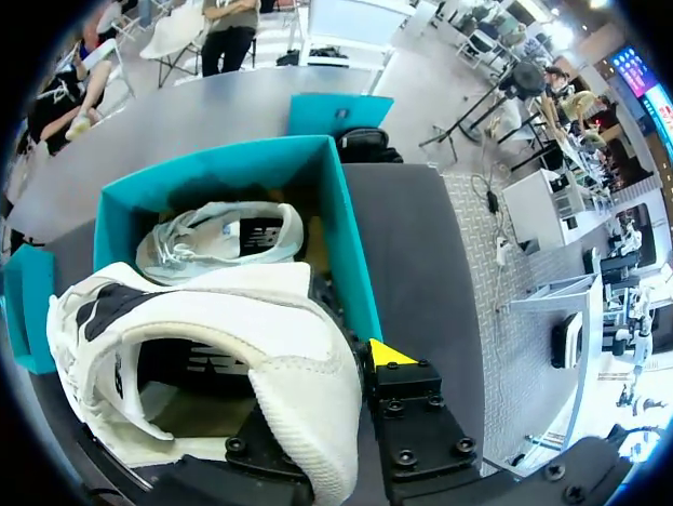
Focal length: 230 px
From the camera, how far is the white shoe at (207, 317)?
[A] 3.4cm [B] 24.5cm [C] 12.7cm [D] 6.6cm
D
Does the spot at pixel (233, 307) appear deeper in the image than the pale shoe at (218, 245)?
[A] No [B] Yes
A
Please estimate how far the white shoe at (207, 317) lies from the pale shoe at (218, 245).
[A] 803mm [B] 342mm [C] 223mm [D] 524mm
C
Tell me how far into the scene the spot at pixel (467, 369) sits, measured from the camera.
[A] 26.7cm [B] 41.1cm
B
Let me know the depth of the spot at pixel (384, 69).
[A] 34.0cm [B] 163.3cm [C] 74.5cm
C
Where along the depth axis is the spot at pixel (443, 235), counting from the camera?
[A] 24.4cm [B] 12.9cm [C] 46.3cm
C
